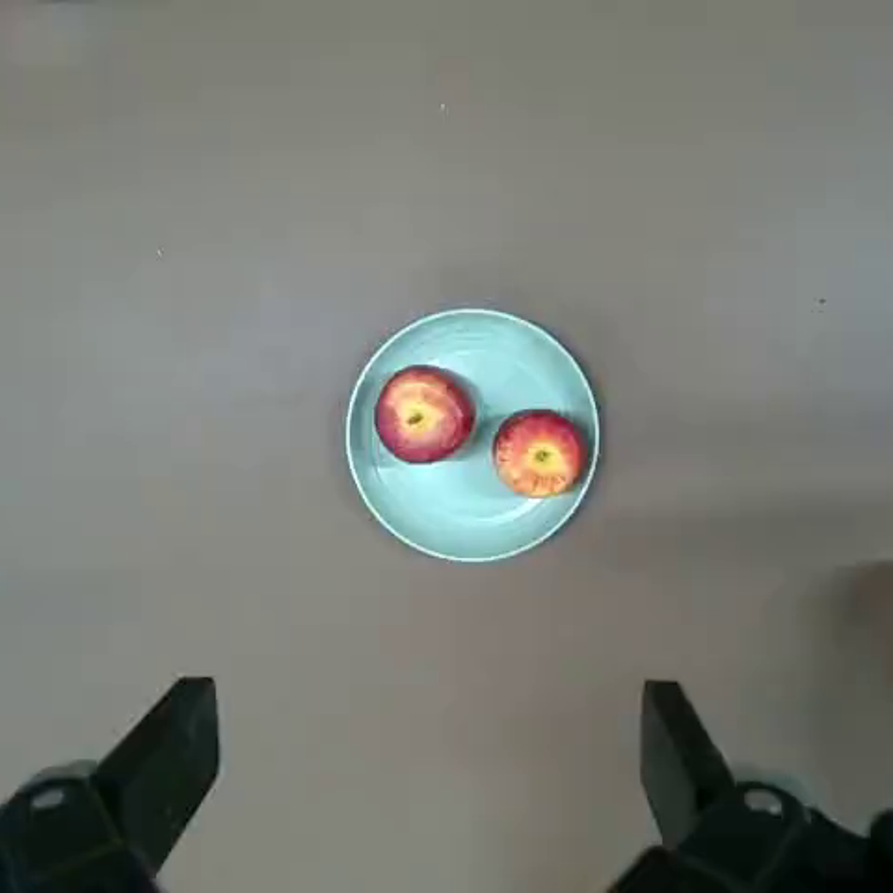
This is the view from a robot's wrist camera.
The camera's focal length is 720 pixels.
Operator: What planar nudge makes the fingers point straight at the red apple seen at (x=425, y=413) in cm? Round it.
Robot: 3 left, 3 up
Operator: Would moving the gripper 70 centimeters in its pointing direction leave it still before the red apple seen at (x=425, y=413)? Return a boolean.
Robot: false
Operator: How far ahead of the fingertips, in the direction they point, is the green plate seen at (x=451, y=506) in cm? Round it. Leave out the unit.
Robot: 43
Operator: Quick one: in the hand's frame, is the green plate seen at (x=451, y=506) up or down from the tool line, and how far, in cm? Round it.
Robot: 5 down
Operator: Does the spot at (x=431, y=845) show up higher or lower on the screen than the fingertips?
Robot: lower
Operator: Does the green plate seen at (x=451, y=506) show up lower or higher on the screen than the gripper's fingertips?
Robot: higher
